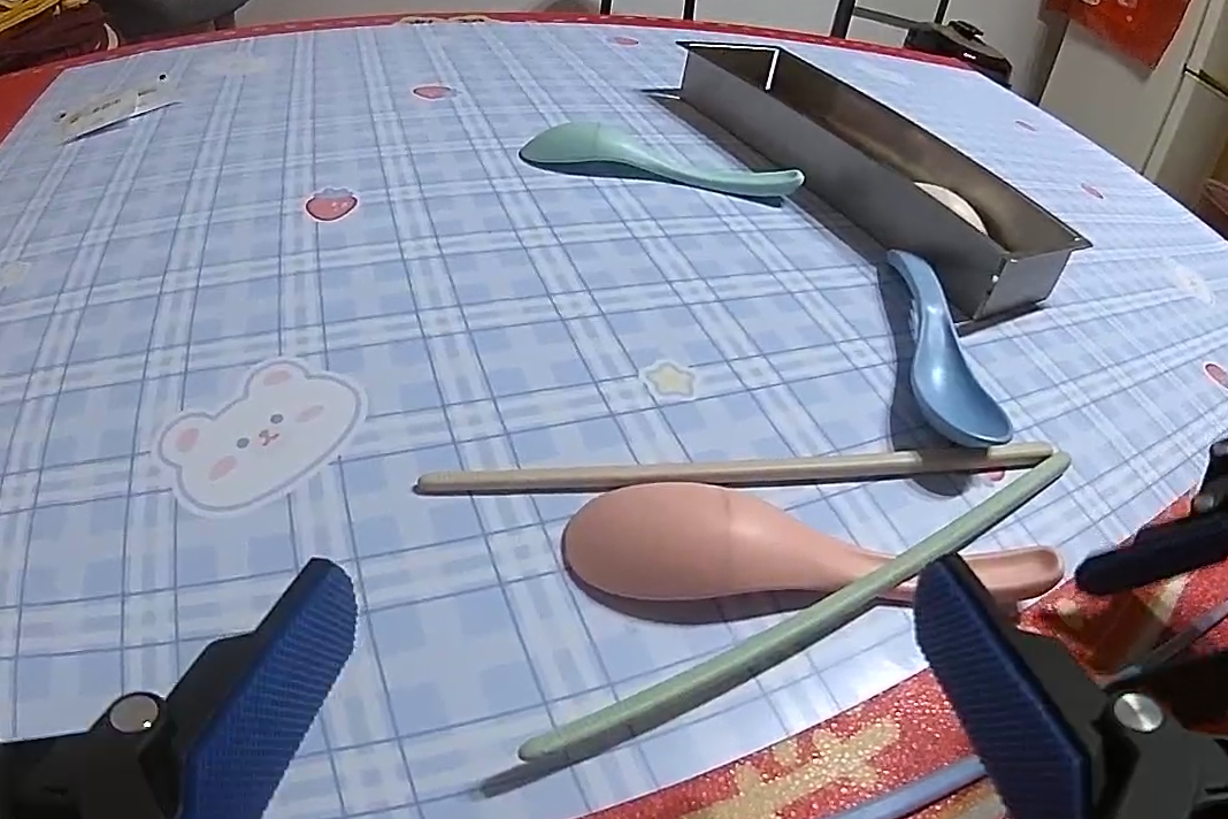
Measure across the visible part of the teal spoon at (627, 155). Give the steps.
Real span ≈ 14.5 cm
Edge pixels: (529, 140), (802, 183)
Span in pixels = √((802 − 529)² + (183 − 140)²) = 276 px
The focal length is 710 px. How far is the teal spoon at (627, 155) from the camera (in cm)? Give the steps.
Distance from the camera = focal length × real span / span in pixels = 710 × 14.5 / 276 = 37.3 cm
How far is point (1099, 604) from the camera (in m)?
0.19
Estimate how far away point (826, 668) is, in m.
0.17
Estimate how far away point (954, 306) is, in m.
0.32
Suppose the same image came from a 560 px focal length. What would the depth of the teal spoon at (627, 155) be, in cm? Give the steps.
Distance from the camera = focal length × real span / span in pixels = 560 × 14.5 / 276 = 29.4 cm
